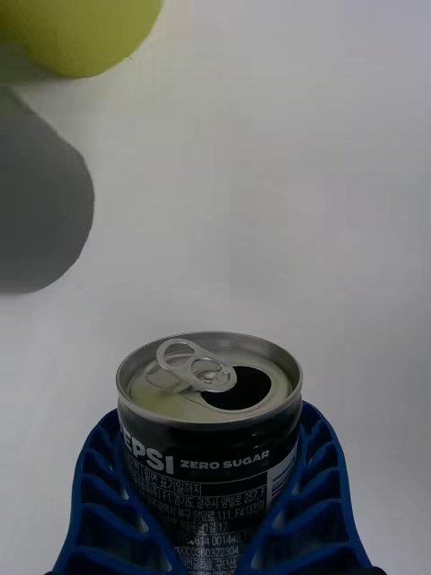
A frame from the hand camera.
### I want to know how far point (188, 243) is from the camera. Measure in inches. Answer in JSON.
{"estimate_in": 11.4}

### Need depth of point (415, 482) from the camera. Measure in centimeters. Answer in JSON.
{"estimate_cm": 22.7}

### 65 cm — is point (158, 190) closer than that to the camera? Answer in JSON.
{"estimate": true}

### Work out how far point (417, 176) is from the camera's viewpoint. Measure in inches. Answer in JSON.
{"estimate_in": 9.7}

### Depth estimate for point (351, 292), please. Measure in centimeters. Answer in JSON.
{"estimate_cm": 25.2}

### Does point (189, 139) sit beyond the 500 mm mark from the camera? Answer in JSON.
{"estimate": false}

